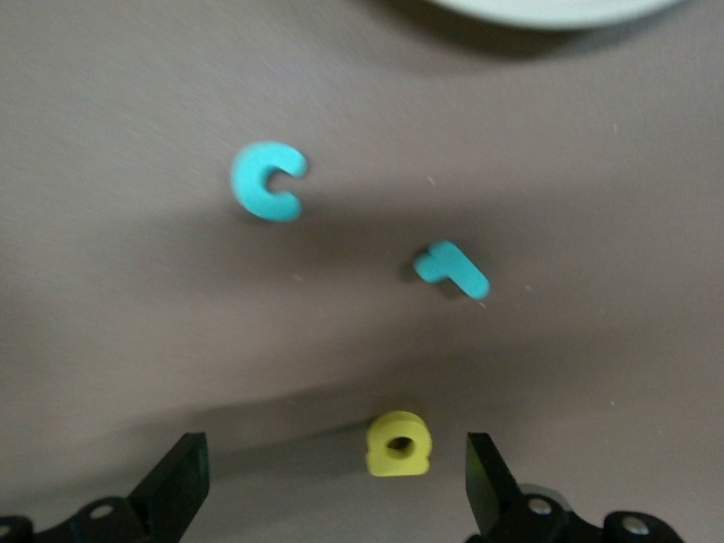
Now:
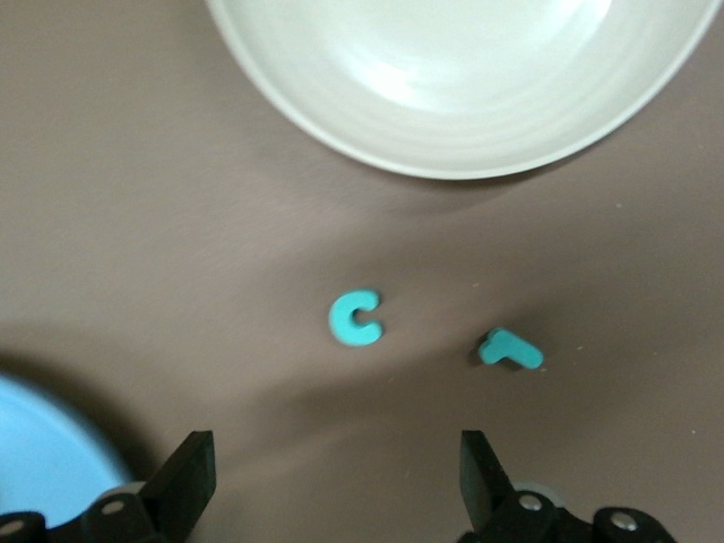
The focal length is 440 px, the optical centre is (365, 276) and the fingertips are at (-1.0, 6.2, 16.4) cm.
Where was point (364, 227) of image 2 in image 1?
[307, 60]
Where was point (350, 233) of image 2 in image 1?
[285, 62]
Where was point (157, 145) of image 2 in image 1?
out of view
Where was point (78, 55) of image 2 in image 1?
out of view
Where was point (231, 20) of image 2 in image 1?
out of view
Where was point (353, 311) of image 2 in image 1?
[267, 170]
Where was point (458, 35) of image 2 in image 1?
out of view
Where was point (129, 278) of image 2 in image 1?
out of view
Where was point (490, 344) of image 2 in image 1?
[430, 257]
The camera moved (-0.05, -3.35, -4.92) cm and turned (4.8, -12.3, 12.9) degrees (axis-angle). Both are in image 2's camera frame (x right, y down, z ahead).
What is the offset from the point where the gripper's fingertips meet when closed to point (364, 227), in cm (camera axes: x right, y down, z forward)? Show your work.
Same point in image 1: (307, 60)
Lens distortion: small
Without the rotation = (307, 60) rotated by (-4.8, 12.3, -12.9) degrees = (361, 114)
Disparity in y = 114 - 227 = -113 px
Pixels from centre = 114 - 276 = -162 px
Depth = (focal length * move down - pixels from centre * move ahead) / disparity = (440 * (-3.35) - (-162) * (-4.92)) / (-113) = (-1474 - 797.04) / (-113) = -2271.04 / (-113) = 20.1 cm
Right of the camera = (x - centre x) * depth / focal length = (364 - 365) * 20.1 / 440 = 0.0 cm
Down from the camera = (y - centre y) * depth / focal length = (227 - 276) * 20.1 / 440 = -2.2 cm
Offset = (right, down, depth) - fingertips = (0.0, -2.2, 20.1) - (-1.0, 6.2, 16.4) = (1.0, -8.4, 3.7) cm
Between the fingers? no
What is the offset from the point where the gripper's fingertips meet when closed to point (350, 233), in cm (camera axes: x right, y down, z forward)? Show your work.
Same point in image 1: (285, 62)
Lens distortion: small
Without the rotation = (285, 62) rotated by (-4.8, 12.3, -12.9) degrees = (342, 122)
Disparity in y = 122 - 233 = -111 px
Pixels from centre = 122 - 276 = -154 px
Depth = (focal length * move down - pixels from centre * move ahead) / disparity = (440 * (-3.35) - (-154) * (-4.92)) / (-111) = (-1474 - 757.68) / (-111) = -2231.68 / (-111) = 20.1 cm
Right of the camera = (x - centre x) * depth / focal length = (350 - 365) * 20.1 / 440 = -0.7 cm
Down from the camera = (y - centre y) * depth / focal length = (233 - 276) * 20.1 / 440 = -2.0 cm
Offset = (right, down, depth) - fingertips = (-0.7, -2.0, 20.1) - (-1.0, 6.2, 16.4) = (0.3, -8.2, 3.7) cm
Between the fingers? no
